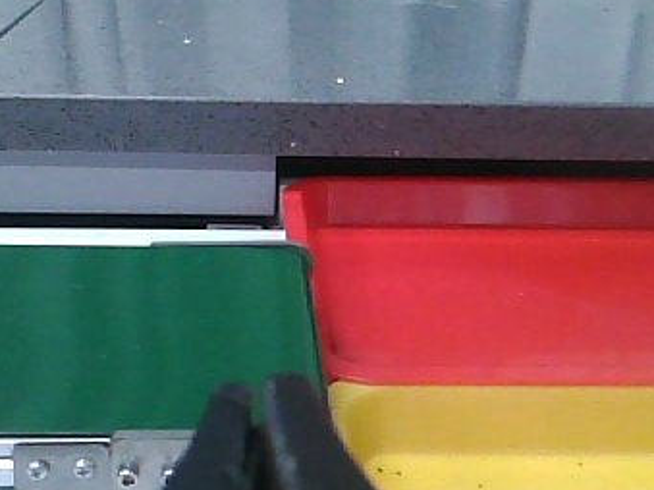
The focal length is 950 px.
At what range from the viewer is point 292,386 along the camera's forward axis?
0.112m

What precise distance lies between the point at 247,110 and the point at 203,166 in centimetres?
5.5

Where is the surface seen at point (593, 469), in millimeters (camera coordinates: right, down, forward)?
(114, 96, 429)

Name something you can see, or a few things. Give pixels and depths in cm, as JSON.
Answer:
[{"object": "red tray", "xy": [552, 284], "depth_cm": 58.6}]

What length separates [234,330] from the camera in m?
0.393

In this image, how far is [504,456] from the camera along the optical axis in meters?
0.433

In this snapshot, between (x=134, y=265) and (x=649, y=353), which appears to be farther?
(x=649, y=353)

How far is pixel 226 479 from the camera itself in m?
0.089

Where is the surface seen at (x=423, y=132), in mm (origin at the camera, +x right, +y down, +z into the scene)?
(62, -73, 617)

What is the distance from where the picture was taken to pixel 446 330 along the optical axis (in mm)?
530

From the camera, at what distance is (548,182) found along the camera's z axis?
0.649m

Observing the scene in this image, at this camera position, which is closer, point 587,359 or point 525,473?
point 525,473

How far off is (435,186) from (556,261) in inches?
3.61

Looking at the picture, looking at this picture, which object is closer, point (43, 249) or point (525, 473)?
point (525, 473)

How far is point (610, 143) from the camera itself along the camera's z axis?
24.76 inches

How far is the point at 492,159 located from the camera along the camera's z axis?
65.2cm

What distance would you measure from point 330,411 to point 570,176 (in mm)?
339

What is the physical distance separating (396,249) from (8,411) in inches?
13.14
